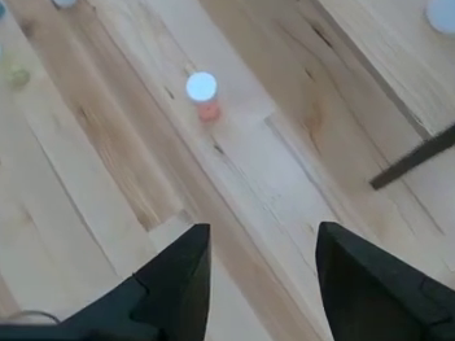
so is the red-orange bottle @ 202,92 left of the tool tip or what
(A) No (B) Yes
B
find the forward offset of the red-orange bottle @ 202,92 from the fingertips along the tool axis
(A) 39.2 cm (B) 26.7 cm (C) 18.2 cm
B
